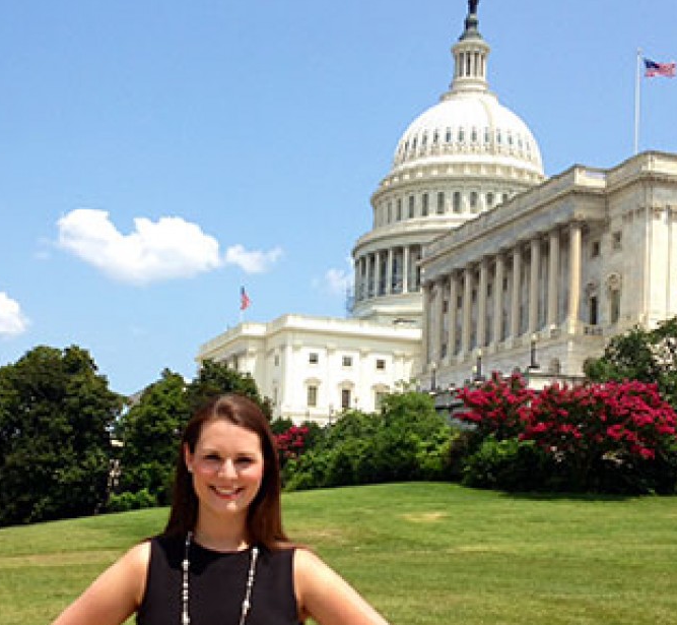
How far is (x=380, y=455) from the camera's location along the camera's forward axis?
65630mm

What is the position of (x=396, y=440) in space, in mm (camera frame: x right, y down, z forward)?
(2633, 5820, 65240)

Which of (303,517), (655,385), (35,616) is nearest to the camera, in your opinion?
(35,616)

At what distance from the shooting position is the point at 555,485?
181 ft

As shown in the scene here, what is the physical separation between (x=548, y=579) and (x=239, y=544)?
2346cm

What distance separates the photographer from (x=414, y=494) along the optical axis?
182ft

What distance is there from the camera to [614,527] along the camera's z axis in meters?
42.4

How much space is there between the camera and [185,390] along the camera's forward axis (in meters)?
79.6

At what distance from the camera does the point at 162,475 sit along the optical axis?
2901 inches

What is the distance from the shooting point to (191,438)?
18.9 feet

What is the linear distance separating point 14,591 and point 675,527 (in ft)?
73.5

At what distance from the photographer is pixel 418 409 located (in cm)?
7003

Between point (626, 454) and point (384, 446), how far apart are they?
14.2 m

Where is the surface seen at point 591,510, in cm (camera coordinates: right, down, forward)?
(840, 658, 4767)

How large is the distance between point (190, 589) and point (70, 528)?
46.9 meters

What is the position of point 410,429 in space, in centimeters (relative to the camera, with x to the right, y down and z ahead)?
(334, 540, 6636)

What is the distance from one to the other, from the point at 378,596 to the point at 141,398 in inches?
2170

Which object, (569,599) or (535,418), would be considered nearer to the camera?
(569,599)

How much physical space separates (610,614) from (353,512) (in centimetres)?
2695

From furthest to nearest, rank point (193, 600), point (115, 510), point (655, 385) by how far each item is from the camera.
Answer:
point (115, 510), point (655, 385), point (193, 600)

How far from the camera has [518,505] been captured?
4968cm

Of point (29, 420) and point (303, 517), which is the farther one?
point (29, 420)

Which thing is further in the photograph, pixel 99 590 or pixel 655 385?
pixel 655 385
